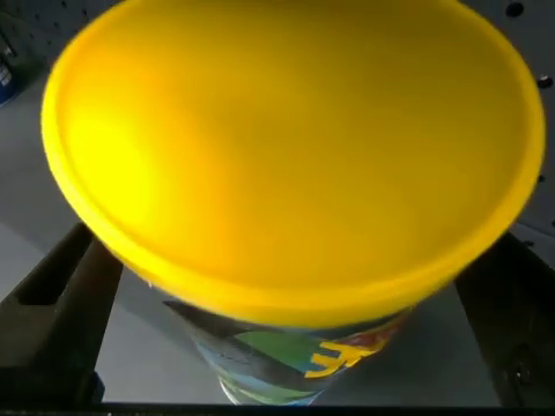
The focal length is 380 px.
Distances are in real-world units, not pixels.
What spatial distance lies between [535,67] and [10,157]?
35.9 cm

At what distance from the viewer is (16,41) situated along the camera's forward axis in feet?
1.147

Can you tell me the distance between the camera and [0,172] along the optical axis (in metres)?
0.293

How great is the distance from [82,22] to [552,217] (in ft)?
1.163

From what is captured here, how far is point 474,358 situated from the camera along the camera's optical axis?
0.771 ft

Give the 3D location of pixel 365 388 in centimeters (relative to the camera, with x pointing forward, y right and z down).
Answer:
(22.1, 5.0, 10.4)

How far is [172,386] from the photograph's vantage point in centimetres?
21.3

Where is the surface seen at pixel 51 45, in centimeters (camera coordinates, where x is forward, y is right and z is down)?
(33.9, -21.0, -15.2)

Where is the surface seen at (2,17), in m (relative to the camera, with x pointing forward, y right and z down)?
(0.341, -0.260, -0.180)

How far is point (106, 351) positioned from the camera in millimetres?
220

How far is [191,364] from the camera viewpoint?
8.70 inches

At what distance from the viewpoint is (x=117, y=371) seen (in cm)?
21.5

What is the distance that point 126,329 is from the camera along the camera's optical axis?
0.229 m

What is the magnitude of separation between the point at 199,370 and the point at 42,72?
1.100 feet

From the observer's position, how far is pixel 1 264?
24.8 cm
